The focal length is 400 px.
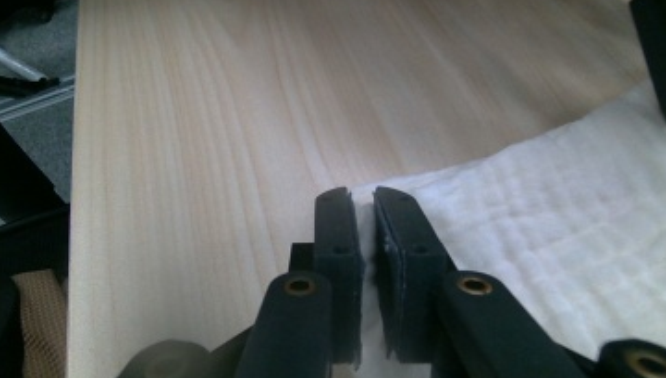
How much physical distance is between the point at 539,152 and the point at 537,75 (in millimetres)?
49

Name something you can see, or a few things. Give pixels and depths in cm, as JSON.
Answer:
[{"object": "white towel", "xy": [585, 254], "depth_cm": 9.3}]

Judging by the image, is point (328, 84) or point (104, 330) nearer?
point (104, 330)

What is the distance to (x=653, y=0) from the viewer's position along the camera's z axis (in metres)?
0.088

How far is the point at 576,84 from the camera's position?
0.448 feet

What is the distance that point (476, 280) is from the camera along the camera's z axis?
0.073 m

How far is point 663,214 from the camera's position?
95 millimetres

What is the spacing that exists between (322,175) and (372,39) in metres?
0.064

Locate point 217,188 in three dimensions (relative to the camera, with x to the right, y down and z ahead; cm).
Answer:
(-3.8, 0.0, 13.2)

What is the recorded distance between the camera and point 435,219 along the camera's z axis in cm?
9.9

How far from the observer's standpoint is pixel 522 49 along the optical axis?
0.480 ft

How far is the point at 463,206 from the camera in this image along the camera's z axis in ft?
0.331

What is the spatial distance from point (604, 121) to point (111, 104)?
16.8cm

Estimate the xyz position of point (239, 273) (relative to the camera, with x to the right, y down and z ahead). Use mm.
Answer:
(-27, 24, 116)

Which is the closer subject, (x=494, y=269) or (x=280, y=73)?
(x=494, y=269)

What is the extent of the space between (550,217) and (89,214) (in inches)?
5.44

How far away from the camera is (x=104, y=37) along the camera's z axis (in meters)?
0.180

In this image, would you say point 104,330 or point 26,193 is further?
point 26,193
